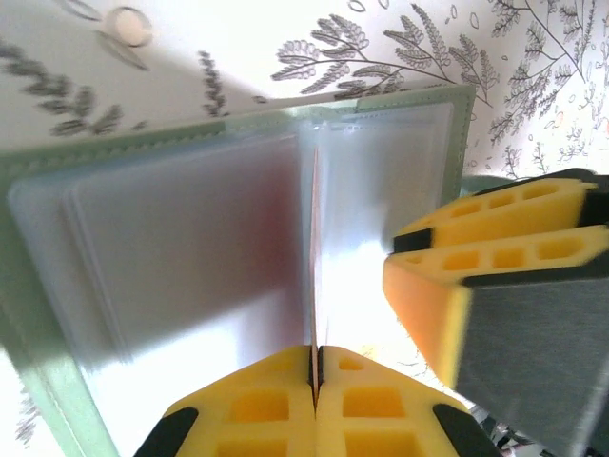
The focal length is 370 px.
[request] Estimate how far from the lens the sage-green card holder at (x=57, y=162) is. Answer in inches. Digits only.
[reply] 3
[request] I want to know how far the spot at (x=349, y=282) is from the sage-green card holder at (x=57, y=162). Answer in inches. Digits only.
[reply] 4
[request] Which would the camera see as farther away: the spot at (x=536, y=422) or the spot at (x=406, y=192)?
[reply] spot at (x=406, y=192)
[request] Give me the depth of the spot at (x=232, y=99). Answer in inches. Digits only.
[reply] 4
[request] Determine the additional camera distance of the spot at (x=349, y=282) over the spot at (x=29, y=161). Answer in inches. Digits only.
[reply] 3
